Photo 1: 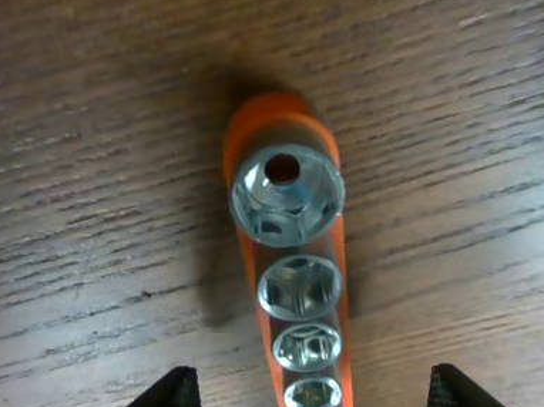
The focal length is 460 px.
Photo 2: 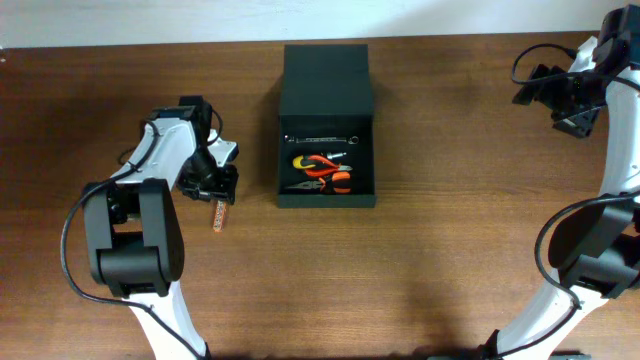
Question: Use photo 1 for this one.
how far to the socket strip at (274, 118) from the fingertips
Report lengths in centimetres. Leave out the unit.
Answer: 5.6

